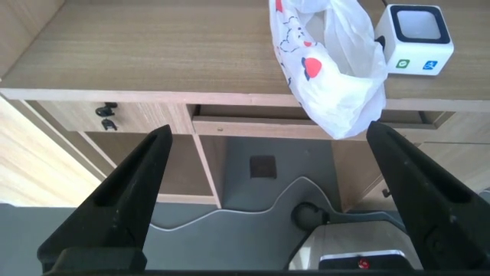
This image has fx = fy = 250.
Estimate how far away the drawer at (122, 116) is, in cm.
51.3
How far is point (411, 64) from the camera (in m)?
0.422
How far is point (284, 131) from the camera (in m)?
0.532
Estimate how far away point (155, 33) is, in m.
0.507
